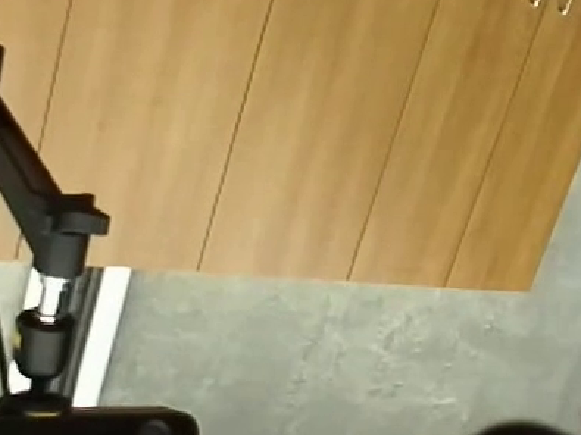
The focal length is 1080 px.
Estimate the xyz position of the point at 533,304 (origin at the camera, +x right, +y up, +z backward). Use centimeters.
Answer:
(79.3, -28.8, -347.8)

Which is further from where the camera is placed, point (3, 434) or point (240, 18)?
point (240, 18)

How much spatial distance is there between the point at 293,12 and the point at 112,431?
6.251ft

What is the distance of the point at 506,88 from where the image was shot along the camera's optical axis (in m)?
2.741

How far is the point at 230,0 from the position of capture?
92.79 inches

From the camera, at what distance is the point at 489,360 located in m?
3.514

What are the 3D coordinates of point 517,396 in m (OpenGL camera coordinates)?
(0.773, -0.617, -3.637)

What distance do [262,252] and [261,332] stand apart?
51.5 centimetres

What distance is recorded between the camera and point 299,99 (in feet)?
8.262

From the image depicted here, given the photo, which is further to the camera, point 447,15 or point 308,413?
point 308,413

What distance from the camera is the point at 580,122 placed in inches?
113.76

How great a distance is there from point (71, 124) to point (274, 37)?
1.514ft

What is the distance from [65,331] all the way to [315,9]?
1931mm

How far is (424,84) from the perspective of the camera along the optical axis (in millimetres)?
2639

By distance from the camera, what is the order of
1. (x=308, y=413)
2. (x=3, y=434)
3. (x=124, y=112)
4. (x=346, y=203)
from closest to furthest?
1. (x=3, y=434)
2. (x=124, y=112)
3. (x=346, y=203)
4. (x=308, y=413)

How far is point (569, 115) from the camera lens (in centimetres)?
286.5

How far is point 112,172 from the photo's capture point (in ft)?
7.936

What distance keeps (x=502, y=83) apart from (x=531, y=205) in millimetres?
404

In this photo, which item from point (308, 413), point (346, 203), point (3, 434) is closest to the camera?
point (3, 434)

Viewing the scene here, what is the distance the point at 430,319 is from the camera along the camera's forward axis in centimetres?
333.8

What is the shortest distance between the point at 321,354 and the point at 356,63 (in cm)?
102.8

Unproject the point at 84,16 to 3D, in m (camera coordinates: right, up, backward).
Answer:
(-0.389, 0.391, -2.252)

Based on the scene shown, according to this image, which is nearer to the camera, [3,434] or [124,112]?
[3,434]
